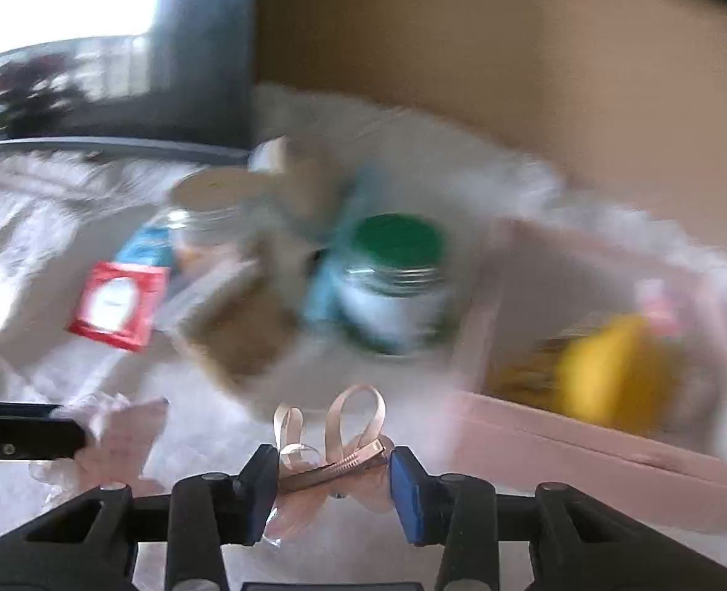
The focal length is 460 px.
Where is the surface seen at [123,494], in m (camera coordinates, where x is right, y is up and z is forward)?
(-0.048, -0.039, 0.076)

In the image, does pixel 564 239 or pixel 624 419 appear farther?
pixel 564 239

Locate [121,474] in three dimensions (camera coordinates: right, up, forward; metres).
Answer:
(-0.106, -0.077, 0.169)

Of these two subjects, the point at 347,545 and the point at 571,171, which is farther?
the point at 571,171

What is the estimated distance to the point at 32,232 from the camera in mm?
379

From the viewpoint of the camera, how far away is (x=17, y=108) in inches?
18.27

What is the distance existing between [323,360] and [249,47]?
0.796ft

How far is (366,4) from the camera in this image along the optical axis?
37.7 centimetres

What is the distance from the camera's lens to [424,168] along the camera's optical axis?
39.1 cm

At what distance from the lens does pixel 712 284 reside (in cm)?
29.6

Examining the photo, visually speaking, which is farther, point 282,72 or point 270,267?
point 282,72

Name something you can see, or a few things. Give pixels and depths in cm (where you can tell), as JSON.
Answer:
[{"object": "green-lidded jar", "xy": [397, 283], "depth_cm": 27.3}, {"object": "red packet", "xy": [116, 305], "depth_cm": 32.1}, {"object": "metal hair clip", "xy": [333, 456]}, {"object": "open pink box", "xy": [603, 450], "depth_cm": 19.3}]

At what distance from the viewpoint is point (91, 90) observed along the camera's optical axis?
399mm

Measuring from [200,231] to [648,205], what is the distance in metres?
0.38

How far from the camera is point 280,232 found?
297mm

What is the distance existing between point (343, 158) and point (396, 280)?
0.613ft

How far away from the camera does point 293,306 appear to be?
0.32 meters

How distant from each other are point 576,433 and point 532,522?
0.14m
